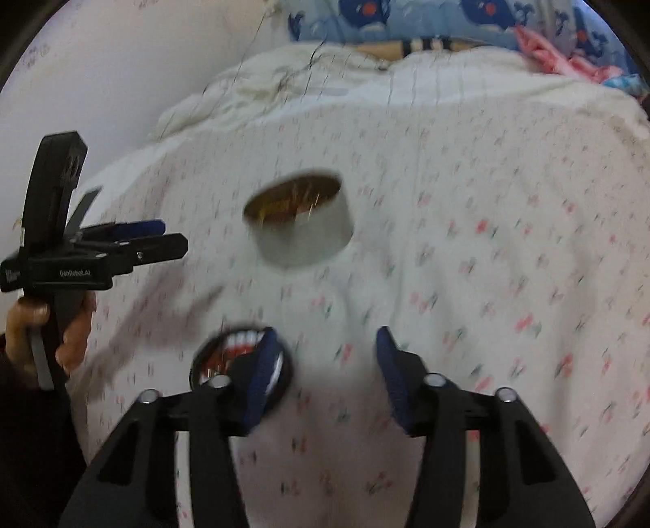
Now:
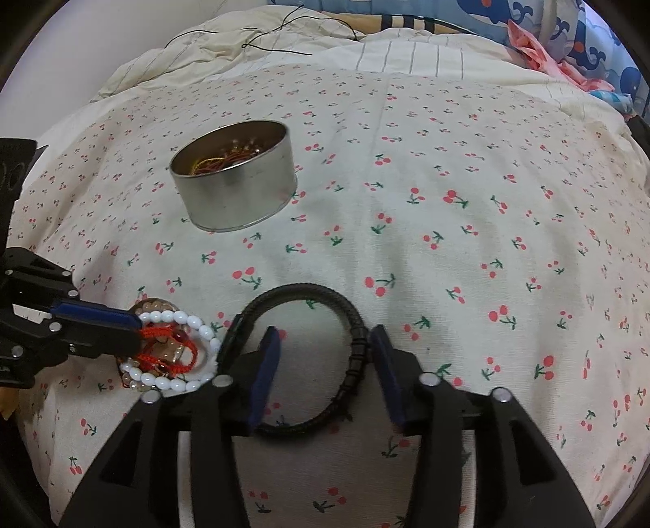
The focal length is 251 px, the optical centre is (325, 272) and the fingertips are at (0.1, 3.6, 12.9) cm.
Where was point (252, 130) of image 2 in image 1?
[309, 180]
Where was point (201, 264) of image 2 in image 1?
[279, 298]
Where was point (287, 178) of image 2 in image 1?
[346, 221]
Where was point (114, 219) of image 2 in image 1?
[188, 260]
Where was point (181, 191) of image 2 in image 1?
[256, 237]
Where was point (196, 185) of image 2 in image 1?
[271, 233]
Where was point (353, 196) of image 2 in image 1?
[401, 233]
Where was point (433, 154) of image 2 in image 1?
[466, 186]
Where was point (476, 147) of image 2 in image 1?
[504, 172]
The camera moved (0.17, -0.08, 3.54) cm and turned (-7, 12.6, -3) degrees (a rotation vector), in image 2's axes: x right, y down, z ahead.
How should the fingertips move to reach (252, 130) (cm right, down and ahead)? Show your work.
Match in image 1: (309, 180)
Lens distortion: too large to triangulate
Depth ≈ 19.1 cm
Right of the camera ≈ -6.6 cm
Down from the camera ≈ -12.8 cm
From the fingertips = (right, down, depth) − fingertips = (-6.6, -12.8, 19.1) − (0.1, 3.6, 12.9) = (-6.7, -16.4, 6.2) cm
Is that point where the fingertips would close? no
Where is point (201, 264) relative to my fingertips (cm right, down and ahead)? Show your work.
Match in image 1: (279, 298)
Lens distortion: too large to triangulate
Depth ≈ 15.1 cm
Right of the camera ≈ -8.2 cm
Down from the camera ≈ -0.5 cm
From the fingertips = (right, down, depth) − fingertips = (-8.2, -0.5, 15.1) − (0.1, 3.6, 12.9) = (-8.3, -4.1, 2.2) cm
Is that point where the fingertips would close? no
